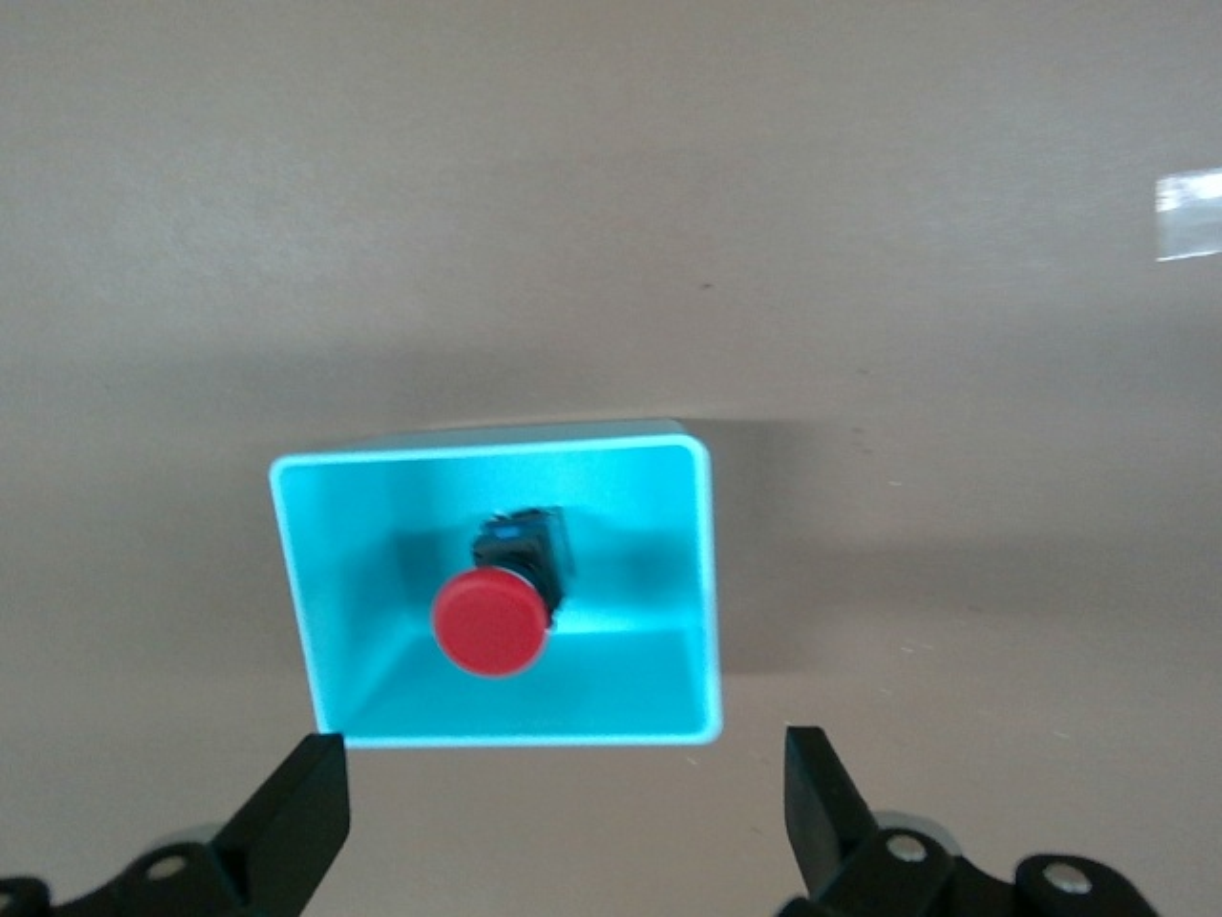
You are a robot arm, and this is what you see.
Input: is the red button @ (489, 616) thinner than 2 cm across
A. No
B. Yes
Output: A. No
